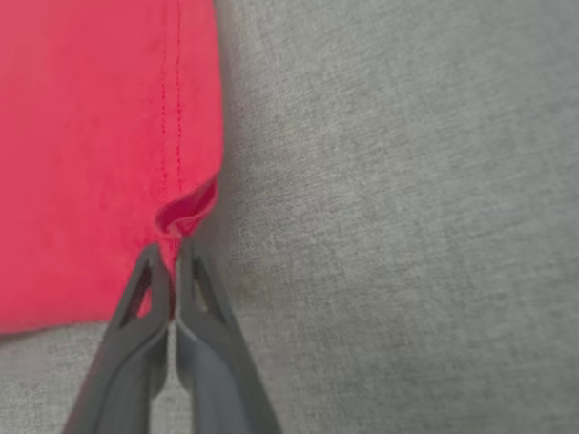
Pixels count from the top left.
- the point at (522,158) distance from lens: 0.11 meters
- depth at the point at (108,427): 0.06 meters
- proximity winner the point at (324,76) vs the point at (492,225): the point at (492,225)
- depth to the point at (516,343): 0.10 meters
